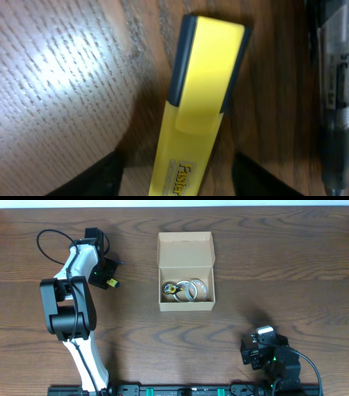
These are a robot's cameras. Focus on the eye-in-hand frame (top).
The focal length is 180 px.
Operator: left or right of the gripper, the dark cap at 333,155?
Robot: Right
